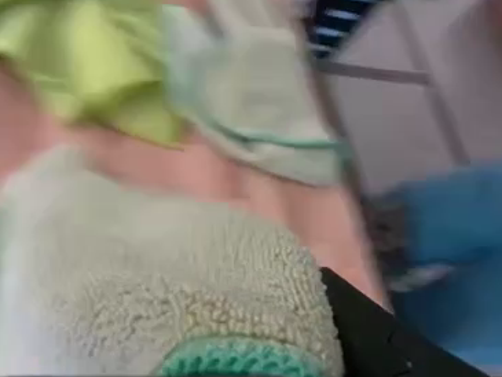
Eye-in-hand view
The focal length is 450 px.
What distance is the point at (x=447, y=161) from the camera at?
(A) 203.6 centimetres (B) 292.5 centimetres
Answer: A
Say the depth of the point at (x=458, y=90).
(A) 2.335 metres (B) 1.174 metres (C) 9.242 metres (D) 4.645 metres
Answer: A
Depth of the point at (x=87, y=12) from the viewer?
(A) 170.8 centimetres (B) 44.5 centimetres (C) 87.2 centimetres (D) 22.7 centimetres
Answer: B
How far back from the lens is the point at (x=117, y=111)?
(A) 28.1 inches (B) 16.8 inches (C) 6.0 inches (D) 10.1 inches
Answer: B
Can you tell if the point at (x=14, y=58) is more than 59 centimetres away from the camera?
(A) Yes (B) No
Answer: B
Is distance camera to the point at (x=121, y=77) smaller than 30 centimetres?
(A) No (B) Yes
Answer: A
